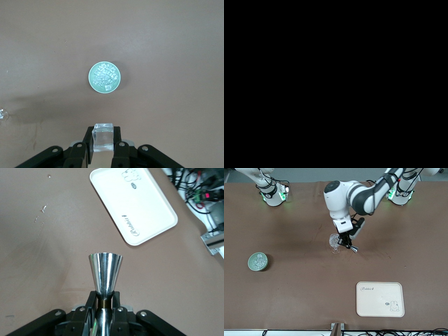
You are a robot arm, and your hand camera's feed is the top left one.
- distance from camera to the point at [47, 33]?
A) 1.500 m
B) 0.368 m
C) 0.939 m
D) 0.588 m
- D
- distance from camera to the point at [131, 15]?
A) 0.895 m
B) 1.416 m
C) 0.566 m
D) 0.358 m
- C
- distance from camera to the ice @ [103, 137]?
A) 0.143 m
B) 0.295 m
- A
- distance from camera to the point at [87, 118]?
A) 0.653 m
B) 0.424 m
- A
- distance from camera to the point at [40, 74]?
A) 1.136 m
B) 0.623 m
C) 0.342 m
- B
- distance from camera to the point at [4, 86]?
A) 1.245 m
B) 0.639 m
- B
